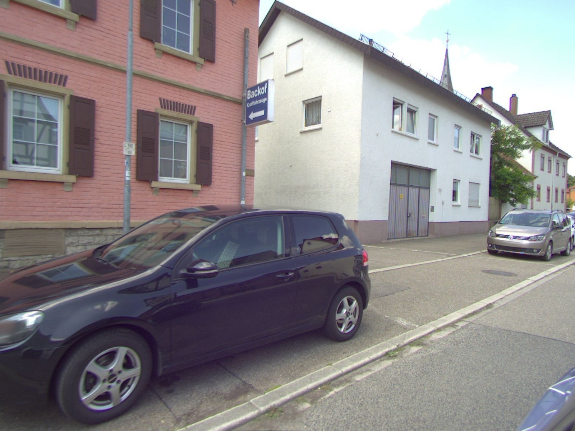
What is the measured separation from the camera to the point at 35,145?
261 inches

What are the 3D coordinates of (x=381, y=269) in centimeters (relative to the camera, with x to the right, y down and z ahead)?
(213, 120, 828)

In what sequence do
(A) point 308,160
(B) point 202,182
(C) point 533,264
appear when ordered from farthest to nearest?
(A) point 308,160 → (C) point 533,264 → (B) point 202,182

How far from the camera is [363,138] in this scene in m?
13.7

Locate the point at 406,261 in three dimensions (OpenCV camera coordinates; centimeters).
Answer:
(322, 119, 981)

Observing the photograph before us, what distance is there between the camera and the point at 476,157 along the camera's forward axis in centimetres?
2189

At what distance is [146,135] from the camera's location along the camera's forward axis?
26.0 feet

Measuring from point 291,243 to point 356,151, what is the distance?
10.8 meters

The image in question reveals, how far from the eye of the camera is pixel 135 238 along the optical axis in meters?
3.90

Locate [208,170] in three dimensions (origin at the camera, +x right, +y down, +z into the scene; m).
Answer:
(-2.05, -1.13, 9.13)

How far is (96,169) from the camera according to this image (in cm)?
731

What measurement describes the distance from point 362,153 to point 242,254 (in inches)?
412

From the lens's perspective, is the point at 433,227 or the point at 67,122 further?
the point at 433,227

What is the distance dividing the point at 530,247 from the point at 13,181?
45.1ft

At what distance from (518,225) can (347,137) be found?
6557mm

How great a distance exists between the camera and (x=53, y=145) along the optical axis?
23.0 feet

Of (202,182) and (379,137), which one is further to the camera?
(379,137)

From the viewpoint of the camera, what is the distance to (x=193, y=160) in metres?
8.90

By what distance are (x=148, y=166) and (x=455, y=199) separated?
682 inches

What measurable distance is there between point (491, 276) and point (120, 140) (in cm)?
875

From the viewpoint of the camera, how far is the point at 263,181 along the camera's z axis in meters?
18.0

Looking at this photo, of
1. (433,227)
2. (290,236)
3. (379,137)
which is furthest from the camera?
(433,227)

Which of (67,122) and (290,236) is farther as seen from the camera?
(67,122)
